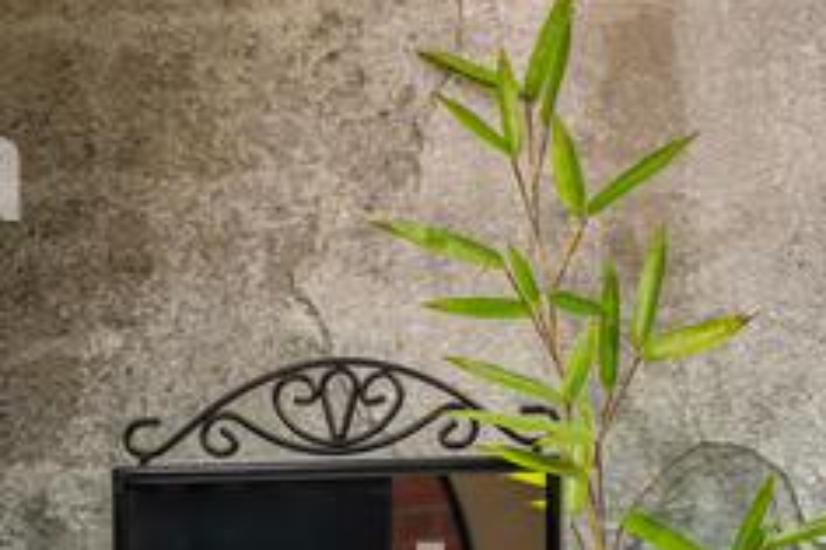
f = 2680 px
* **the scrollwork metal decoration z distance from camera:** 1.7 m
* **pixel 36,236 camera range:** 1.7 m
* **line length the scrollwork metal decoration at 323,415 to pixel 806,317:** 0.3 m
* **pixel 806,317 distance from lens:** 1.6 m
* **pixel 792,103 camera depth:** 1.6 m
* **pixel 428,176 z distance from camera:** 1.7 m
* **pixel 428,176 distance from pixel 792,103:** 0.2 m
